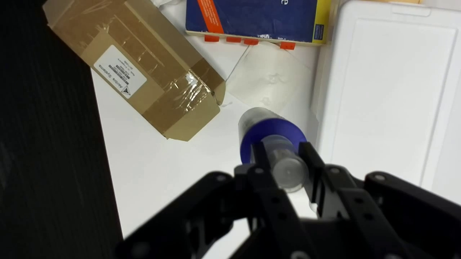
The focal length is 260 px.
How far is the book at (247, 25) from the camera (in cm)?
43.8
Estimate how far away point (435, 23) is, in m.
0.383
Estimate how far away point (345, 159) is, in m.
0.436
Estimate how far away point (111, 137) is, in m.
0.510
